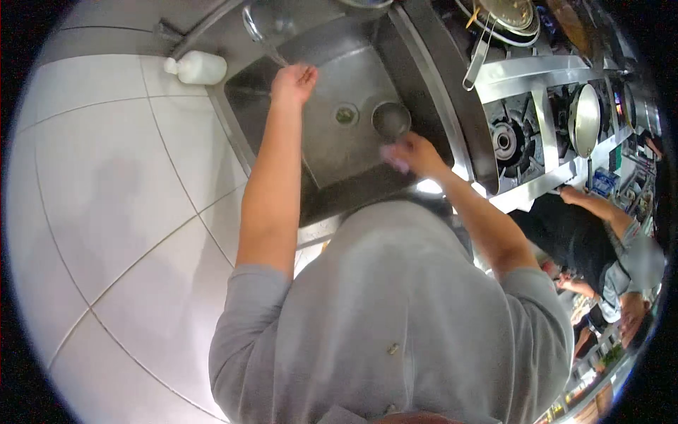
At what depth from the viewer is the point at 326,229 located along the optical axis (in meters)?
0.65

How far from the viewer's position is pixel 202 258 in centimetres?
35.0

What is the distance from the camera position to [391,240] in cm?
31.0

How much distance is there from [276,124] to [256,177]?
0.11m

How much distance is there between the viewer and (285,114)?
38.7cm

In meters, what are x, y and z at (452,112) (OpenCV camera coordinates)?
(0.290, -0.249, 0.463)

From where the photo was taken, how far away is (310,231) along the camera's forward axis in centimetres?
65.4

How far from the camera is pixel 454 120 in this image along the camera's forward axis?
0.47 metres

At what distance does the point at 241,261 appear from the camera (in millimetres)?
303

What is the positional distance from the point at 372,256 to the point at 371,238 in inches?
1.84

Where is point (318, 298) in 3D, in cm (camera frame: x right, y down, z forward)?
(-2.5, 10.8, 24.8)

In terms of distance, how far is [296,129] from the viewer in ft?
1.31

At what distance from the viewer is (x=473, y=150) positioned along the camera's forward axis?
19.43 inches

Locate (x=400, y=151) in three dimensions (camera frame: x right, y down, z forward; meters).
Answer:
(0.147, -0.140, 0.502)
